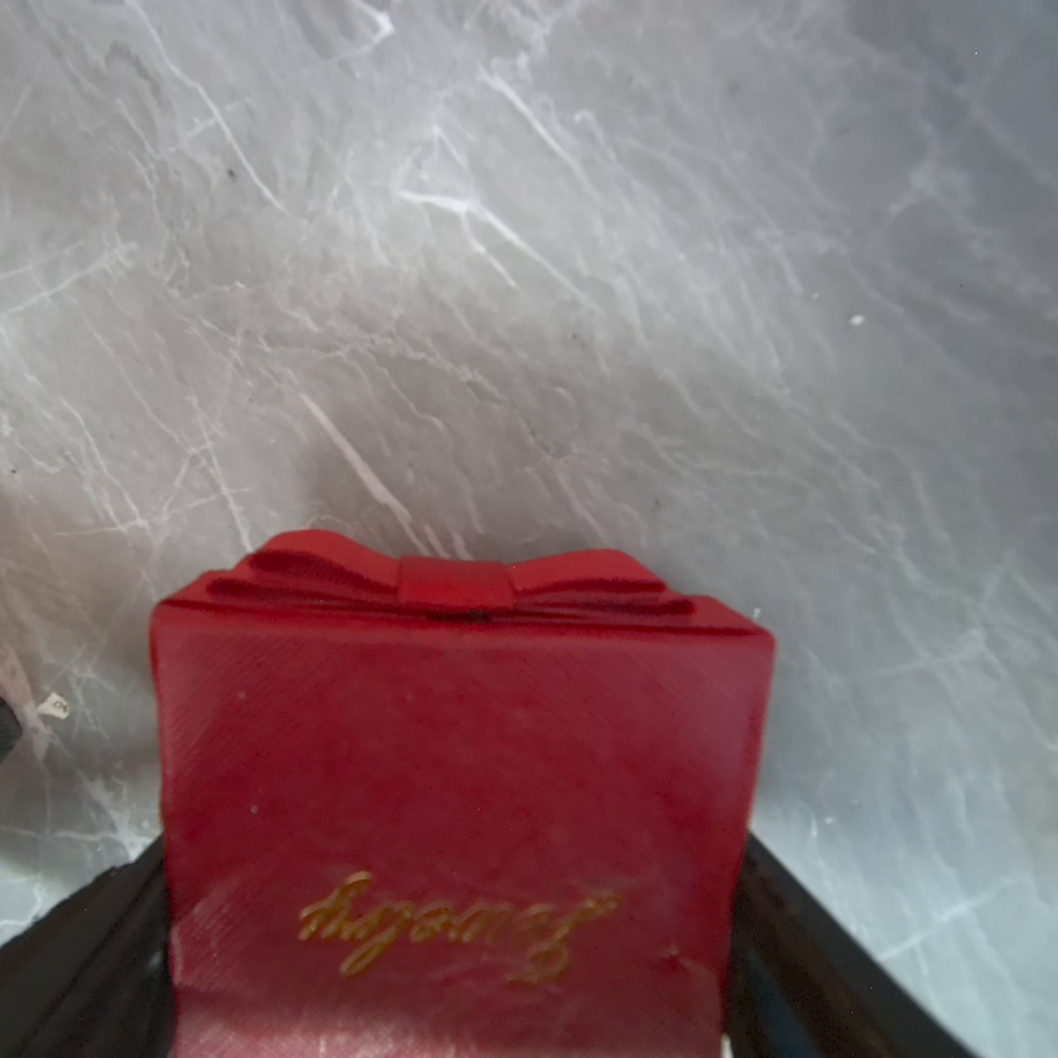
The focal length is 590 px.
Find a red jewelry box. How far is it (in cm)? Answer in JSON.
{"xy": [457, 732], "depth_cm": 7.7}
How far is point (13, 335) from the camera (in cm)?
12.9
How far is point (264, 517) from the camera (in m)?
0.125
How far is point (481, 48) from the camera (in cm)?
10.9
